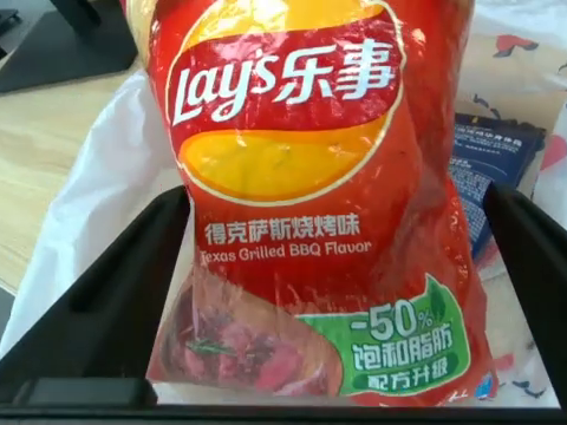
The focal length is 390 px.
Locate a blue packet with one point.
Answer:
[496, 154]

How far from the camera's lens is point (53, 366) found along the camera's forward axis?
0.069m

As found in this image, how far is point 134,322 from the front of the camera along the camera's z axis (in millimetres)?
86

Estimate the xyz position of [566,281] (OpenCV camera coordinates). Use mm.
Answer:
(62, 15, 80)

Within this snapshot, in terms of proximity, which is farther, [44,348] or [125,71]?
[125,71]

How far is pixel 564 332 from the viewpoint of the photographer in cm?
8.1

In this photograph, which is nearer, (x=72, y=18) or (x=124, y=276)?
(x=124, y=276)

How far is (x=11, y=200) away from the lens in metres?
0.371

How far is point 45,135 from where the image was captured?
1.374 feet

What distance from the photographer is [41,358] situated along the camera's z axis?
2.76 inches

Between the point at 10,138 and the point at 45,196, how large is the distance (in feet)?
0.460

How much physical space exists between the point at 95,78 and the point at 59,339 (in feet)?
1.475

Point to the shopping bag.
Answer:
(77,224)

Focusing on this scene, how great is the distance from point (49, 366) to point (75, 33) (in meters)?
0.568

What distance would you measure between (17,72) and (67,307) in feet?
1.838

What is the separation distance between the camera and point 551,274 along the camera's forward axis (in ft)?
0.282

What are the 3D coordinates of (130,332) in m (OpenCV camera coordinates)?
(-0.032, 0.025, 0.085)

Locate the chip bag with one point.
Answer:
(313, 177)

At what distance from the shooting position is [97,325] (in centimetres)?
7.7
